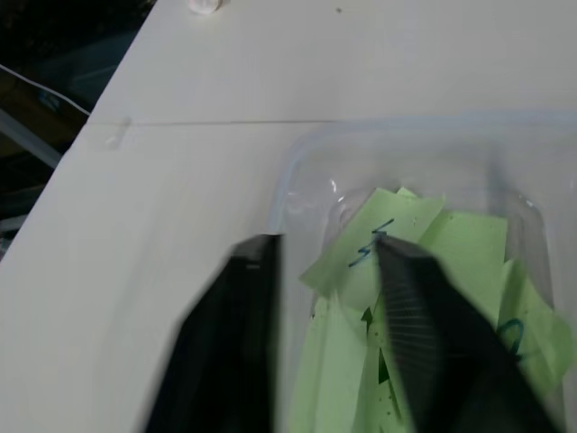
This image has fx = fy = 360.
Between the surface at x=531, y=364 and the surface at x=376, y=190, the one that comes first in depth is the surface at x=531, y=364.
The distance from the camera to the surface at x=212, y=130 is 318mm.
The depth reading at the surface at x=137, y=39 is 460mm.
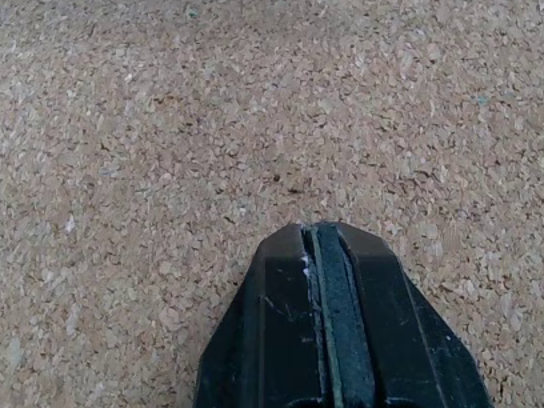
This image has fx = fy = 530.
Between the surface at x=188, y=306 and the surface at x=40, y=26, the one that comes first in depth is the surface at x=188, y=306.
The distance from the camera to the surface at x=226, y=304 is 103mm.
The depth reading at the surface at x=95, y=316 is 105mm.
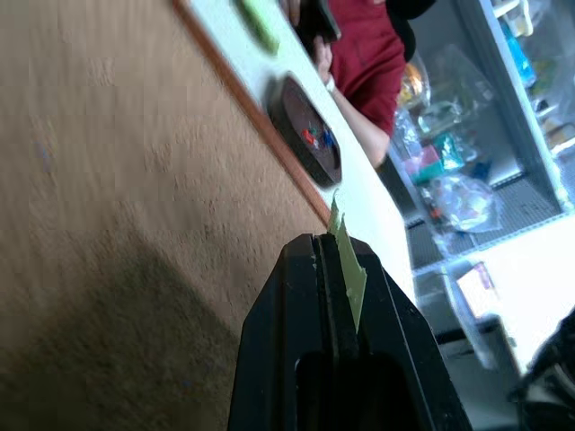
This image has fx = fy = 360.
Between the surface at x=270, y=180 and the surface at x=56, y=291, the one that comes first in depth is the surface at x=56, y=291.
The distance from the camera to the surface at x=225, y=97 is 190mm.
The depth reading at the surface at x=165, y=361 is 93mm.
